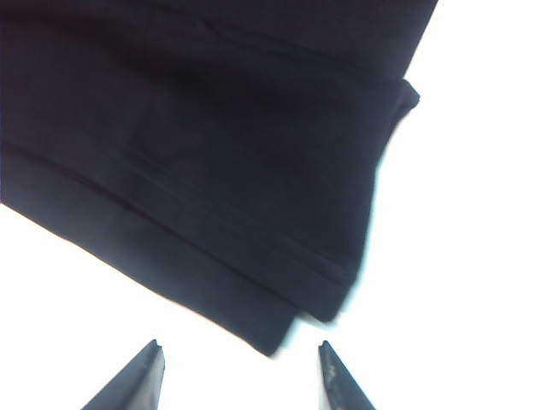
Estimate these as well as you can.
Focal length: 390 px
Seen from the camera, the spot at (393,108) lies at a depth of 143 mm.
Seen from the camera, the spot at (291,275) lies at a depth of 152 mm.
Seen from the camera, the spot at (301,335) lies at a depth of 150 mm.
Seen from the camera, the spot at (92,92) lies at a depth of 183 mm.
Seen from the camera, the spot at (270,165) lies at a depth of 157 mm.
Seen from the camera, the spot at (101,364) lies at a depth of 174 mm.
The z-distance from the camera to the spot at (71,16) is 188 mm.
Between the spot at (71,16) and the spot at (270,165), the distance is 126 mm.
